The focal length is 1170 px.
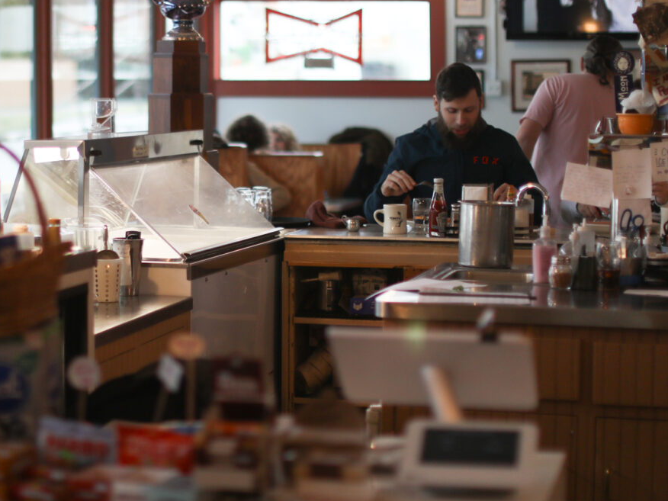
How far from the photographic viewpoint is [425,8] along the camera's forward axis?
9466mm

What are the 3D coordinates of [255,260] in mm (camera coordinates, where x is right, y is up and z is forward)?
(-321, -41, 4800)

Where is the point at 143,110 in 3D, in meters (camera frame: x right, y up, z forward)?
(-1.43, 1.06, 8.76)

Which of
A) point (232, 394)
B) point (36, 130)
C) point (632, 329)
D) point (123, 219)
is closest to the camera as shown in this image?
point (232, 394)

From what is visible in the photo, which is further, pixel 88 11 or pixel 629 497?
pixel 88 11

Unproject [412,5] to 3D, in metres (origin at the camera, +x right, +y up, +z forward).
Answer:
(0.63, 1.97, 9.47)

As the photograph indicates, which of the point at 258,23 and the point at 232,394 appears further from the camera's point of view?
the point at 258,23

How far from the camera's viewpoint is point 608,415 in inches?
129

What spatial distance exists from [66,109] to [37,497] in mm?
6146

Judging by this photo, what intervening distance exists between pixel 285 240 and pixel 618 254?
179cm

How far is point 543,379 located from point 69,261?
140 cm

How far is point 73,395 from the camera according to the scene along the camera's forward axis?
104 inches

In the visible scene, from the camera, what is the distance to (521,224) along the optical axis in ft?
16.2

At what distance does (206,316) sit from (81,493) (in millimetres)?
2658

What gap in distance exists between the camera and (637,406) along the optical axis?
325cm

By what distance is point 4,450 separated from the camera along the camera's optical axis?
172 centimetres

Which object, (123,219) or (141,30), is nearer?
(123,219)

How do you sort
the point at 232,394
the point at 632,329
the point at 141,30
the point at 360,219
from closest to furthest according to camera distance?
1. the point at 232,394
2. the point at 632,329
3. the point at 360,219
4. the point at 141,30

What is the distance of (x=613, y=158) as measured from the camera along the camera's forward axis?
3713mm

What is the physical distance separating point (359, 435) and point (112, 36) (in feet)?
22.1

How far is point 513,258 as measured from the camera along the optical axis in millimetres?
4539

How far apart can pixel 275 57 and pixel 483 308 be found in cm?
668

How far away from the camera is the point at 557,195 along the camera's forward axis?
6.69 metres
